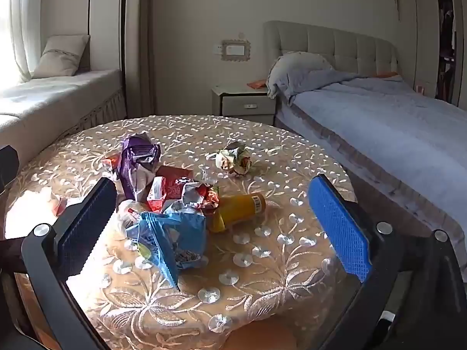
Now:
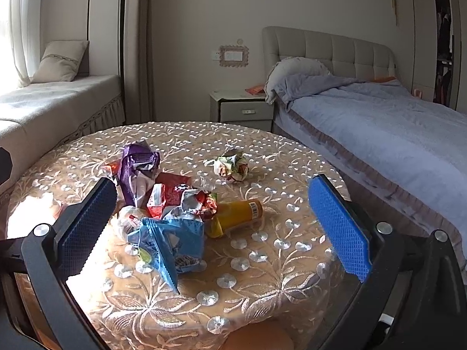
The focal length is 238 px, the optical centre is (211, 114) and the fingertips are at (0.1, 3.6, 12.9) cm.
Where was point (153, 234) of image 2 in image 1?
[153, 229]
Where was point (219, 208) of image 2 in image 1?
[221, 202]
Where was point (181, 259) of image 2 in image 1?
[181, 254]
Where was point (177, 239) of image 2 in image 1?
[178, 234]
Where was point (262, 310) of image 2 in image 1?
[265, 308]
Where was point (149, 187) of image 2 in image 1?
[149, 180]
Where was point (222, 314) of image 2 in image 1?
[224, 312]
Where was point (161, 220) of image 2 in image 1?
[161, 214]
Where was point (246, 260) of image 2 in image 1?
[249, 256]
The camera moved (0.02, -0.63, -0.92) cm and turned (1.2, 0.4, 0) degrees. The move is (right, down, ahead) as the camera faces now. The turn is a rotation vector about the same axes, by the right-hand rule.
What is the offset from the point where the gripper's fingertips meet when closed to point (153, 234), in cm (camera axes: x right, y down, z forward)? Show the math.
Match in image 1: (153, 229)
Lens distortion: too large to triangulate
Estimated depth ≈ 21.6 cm
Right of the camera ≈ -6.0 cm
Down from the camera ≈ 12.3 cm
Offset = (right, down, depth) - fingertips = (-6.0, 12.3, 21.6) - (0.1, 3.6, 12.9) = (-6.1, 8.7, 8.7) cm
Would closing now pinch that exact spot? no
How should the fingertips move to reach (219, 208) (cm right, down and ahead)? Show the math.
Match in image 1: (221, 202)
Lens distortion: small
With the camera's turn undone = (221, 202) rotated by (-1.2, -0.4, 0) degrees = (219, 208)
Shift in x = 219 - 219 = 0 px, too small to triangulate
Estimated depth ≈ 31.6 cm
Right of the camera ≈ 1.0 cm
Down from the camera ≈ 13.1 cm
Offset = (right, down, depth) - fingertips = (1.0, 13.1, 31.6) - (0.1, 3.6, 12.9) = (0.9, 9.5, 18.7) cm
Would closing now pinch that exact spot? no
